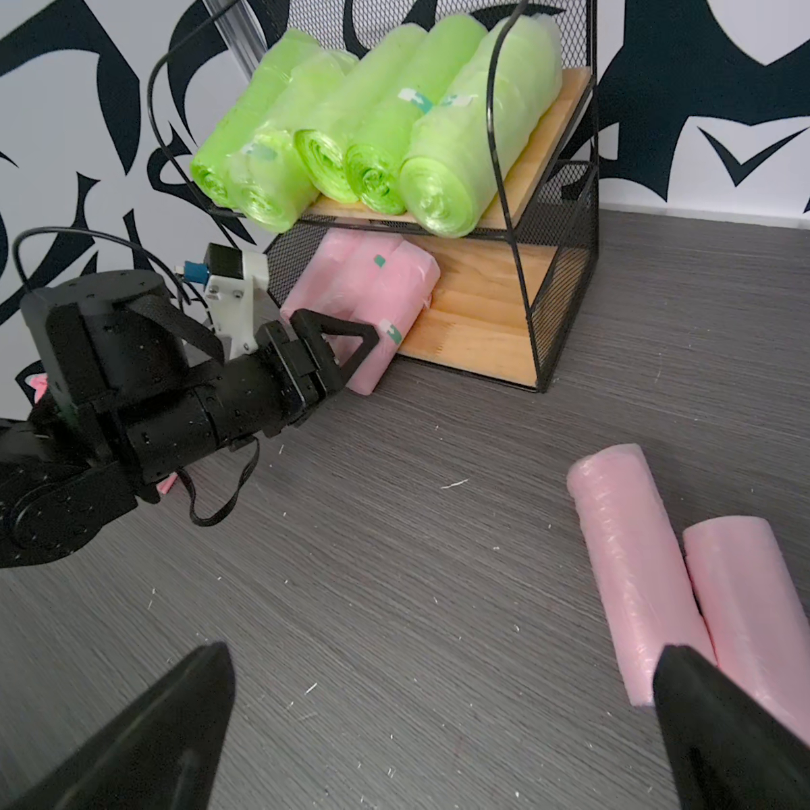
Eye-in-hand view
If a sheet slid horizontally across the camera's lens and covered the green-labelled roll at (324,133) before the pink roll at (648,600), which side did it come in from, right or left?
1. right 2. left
2

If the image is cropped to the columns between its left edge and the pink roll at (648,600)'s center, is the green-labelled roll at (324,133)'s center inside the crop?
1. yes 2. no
1

